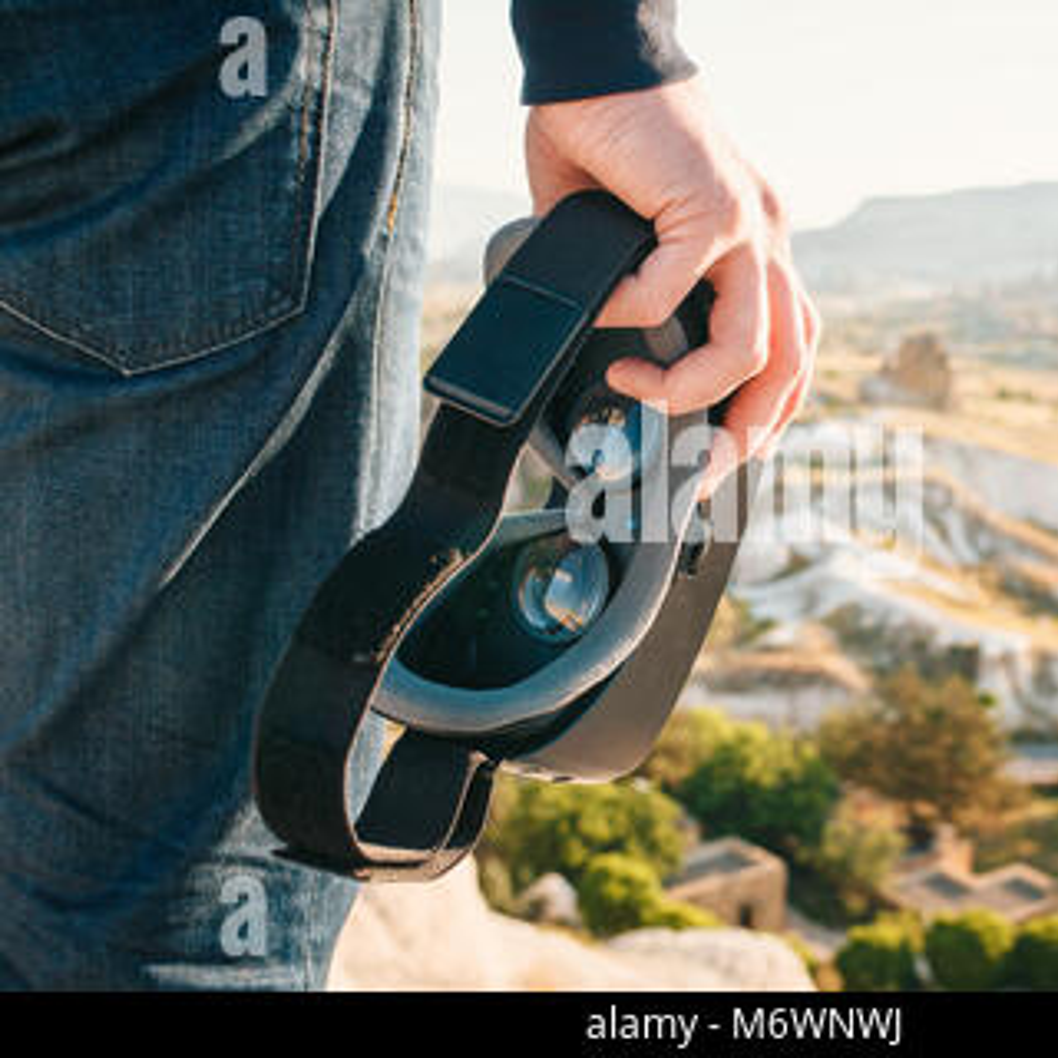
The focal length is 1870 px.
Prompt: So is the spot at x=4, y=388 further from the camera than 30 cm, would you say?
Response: Yes.

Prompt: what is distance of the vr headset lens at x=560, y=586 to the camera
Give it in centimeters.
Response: 70.4 cm.

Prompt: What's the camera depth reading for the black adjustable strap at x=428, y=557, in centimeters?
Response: 61.0 cm.

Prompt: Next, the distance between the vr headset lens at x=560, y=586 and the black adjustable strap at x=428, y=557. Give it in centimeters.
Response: 10.0 cm.

